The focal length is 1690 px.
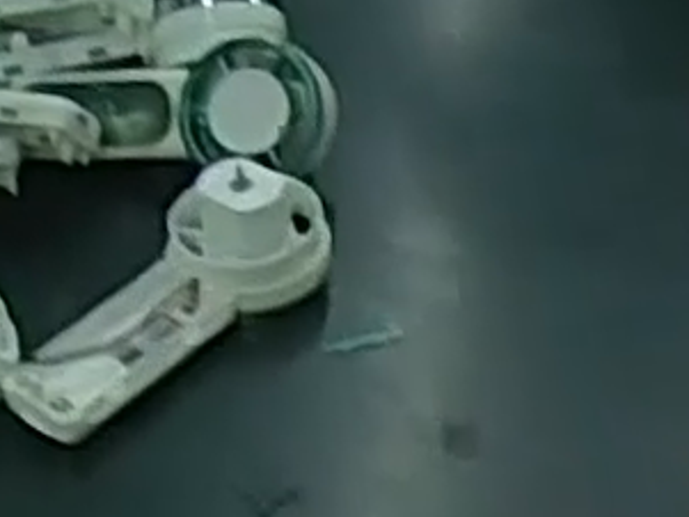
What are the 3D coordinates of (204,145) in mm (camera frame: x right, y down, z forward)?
(-37, -30, 449)

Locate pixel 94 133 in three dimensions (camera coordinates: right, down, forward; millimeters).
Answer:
(-67, -33, 448)

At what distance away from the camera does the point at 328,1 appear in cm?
56.1

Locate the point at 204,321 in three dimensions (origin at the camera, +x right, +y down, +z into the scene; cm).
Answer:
(-3.4, 1.5, 40.6)

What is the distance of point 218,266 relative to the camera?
406mm

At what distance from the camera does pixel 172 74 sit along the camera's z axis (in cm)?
45.7

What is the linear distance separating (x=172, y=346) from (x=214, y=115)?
74mm

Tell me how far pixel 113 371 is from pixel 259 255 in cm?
4.6

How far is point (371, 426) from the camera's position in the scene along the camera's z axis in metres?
0.39

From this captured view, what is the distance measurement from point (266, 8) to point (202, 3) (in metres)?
0.02

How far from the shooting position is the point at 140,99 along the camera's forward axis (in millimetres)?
460

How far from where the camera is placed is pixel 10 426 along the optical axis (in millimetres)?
387

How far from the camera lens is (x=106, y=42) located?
0.47 metres

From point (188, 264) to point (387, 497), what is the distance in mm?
81

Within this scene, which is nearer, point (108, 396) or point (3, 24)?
point (108, 396)

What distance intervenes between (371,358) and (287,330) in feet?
0.07

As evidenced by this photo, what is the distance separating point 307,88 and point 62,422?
0.11 m

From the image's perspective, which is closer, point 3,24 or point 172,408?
point 172,408

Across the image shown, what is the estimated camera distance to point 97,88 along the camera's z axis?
46.2cm

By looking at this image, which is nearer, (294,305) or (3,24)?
(294,305)

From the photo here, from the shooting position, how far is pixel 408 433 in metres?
0.39
